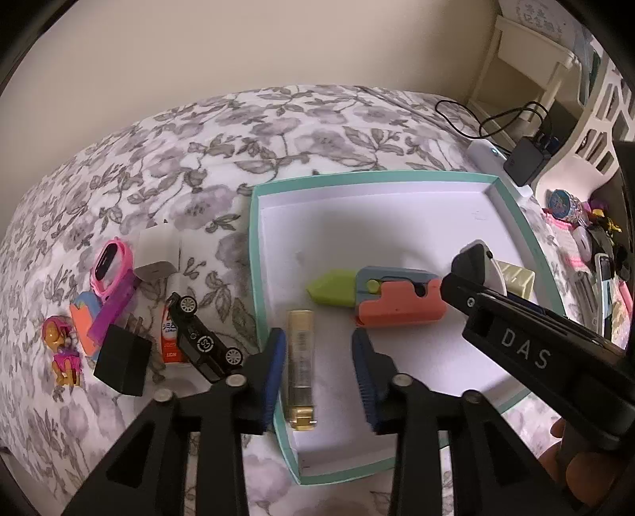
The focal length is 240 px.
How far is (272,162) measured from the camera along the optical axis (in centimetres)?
25.1

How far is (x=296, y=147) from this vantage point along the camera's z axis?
10.41 inches

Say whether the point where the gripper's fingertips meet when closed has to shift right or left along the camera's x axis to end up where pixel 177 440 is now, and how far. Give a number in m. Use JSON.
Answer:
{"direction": "left", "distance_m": 0.042}

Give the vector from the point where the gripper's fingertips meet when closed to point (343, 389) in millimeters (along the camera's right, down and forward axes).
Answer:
(20, 48, 29)

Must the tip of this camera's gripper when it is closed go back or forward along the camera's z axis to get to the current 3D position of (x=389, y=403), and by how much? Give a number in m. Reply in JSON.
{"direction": "back", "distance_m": 0.060}

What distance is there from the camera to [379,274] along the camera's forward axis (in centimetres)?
17.6

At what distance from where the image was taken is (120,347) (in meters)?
0.139

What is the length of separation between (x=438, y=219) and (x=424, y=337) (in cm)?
12.4

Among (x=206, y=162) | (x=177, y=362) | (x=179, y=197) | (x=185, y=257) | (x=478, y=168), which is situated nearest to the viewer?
(x=177, y=362)

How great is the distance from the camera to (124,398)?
5.62 inches

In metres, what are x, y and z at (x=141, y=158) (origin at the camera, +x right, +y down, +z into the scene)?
(-0.264, -0.172, 0.268)

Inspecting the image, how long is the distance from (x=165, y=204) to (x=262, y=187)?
0.125 metres

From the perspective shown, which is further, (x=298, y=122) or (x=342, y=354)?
(x=298, y=122)

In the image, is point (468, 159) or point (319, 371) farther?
point (468, 159)

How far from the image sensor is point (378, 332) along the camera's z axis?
0.580 ft

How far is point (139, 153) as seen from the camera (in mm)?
276

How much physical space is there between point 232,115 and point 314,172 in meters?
0.196

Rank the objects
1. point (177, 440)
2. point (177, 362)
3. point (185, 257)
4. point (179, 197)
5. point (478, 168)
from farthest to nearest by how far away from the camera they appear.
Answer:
point (478, 168) > point (179, 197) > point (185, 257) > point (177, 362) > point (177, 440)

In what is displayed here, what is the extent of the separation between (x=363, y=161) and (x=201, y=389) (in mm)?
277

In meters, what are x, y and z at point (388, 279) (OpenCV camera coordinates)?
(0.053, 0.004, 0.174)

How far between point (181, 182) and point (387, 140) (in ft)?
0.873

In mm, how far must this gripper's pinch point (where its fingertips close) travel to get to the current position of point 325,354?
46

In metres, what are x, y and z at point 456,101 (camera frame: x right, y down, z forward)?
(0.345, -0.425, 0.417)

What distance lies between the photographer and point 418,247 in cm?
21.0

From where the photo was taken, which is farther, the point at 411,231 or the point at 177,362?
the point at 411,231

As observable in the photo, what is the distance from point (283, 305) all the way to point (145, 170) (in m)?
0.275

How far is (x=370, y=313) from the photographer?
0.160 meters
